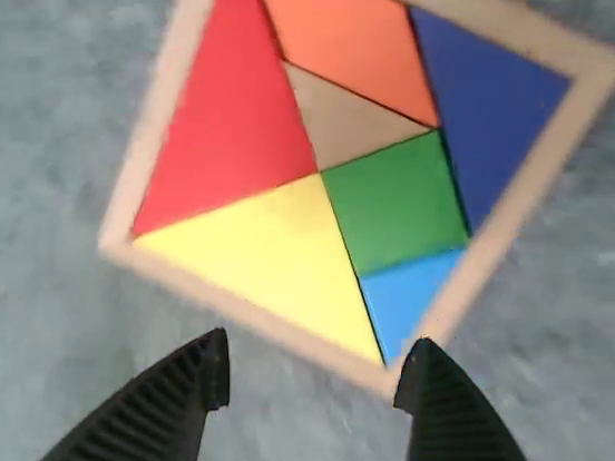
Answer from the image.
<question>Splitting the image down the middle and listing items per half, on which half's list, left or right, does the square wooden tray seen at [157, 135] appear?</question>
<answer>left</answer>
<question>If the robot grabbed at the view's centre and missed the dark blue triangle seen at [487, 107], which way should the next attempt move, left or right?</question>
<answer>right</answer>
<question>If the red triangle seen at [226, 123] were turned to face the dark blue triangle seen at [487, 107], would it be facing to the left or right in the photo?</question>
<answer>right</answer>
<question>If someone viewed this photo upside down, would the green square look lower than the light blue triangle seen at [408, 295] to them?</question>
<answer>yes</answer>
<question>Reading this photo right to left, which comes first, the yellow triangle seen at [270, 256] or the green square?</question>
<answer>the green square</answer>
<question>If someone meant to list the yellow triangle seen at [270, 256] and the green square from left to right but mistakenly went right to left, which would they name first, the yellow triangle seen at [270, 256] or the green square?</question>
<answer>the green square</answer>
